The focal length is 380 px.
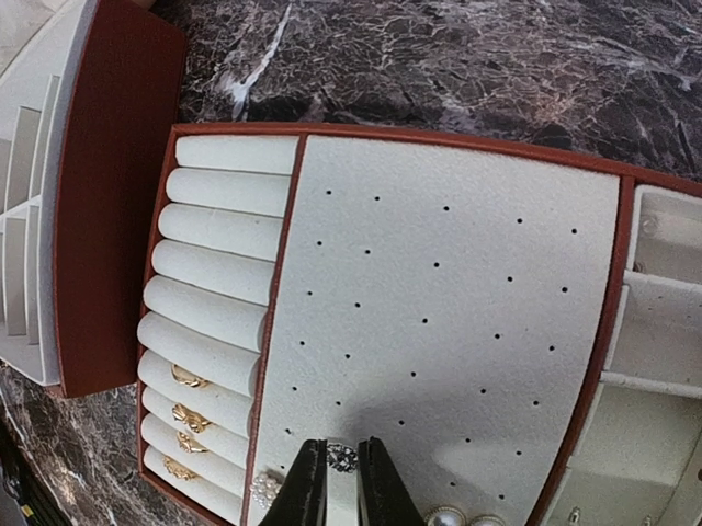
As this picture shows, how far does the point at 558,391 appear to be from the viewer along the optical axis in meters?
0.078

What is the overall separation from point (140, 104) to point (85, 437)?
0.217m

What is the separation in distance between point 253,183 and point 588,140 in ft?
0.352

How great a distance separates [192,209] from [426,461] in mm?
111

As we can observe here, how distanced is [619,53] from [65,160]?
0.199 m

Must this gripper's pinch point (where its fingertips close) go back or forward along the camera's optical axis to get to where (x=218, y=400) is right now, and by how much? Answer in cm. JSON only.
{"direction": "forward", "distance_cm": 2.4}

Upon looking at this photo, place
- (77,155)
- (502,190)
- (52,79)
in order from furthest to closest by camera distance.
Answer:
1. (52,79)
2. (77,155)
3. (502,190)

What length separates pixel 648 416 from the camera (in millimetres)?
77

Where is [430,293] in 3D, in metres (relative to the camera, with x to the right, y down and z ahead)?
(0.022, 0.007, 0.092)

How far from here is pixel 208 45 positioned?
0.512ft

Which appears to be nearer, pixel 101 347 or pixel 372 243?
pixel 372 243

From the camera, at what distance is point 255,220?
0.378 feet

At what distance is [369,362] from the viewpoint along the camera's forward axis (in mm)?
98

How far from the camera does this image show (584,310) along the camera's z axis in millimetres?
77

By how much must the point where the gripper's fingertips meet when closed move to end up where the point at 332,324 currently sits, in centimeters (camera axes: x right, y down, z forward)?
(-0.3, -3.5, 0.9)

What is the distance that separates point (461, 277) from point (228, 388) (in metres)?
0.080

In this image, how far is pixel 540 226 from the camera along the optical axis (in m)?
0.082

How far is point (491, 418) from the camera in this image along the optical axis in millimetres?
85

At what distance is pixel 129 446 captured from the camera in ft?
0.574

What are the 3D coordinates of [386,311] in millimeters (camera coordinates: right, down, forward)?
(12, 13, 97)

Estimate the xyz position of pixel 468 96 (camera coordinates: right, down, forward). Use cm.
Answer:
(4.2, -5.5, 11.0)

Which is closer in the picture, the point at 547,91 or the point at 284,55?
the point at 547,91

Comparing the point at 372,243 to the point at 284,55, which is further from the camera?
the point at 284,55

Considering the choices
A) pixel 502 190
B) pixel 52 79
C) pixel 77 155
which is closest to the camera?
pixel 502 190

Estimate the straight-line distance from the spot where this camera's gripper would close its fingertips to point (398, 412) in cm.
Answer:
1.9

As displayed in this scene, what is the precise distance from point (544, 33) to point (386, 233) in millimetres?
92

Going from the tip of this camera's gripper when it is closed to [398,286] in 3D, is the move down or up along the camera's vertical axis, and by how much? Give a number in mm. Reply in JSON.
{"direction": "up", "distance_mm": 46}
